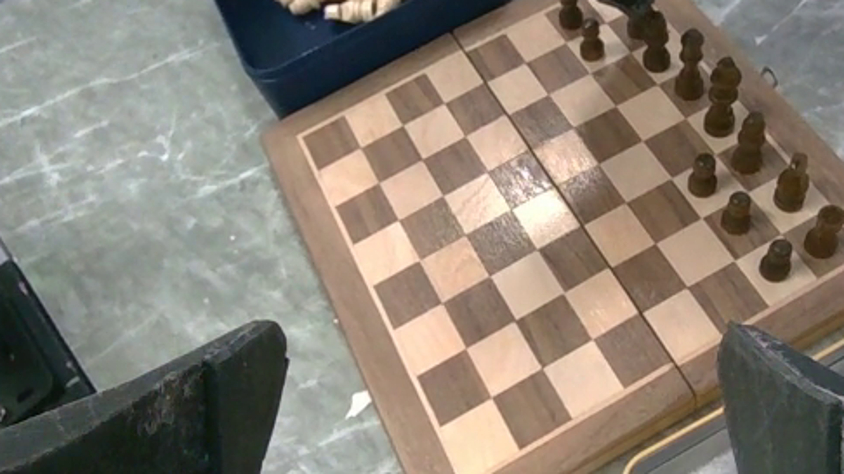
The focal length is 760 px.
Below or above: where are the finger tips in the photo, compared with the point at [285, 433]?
above
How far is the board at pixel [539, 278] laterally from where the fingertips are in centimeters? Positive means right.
1.0
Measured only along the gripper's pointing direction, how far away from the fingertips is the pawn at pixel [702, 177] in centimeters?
21.1
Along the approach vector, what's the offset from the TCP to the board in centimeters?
17.0
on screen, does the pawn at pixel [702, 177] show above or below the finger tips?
above
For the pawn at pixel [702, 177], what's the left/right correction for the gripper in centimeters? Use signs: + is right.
9.9
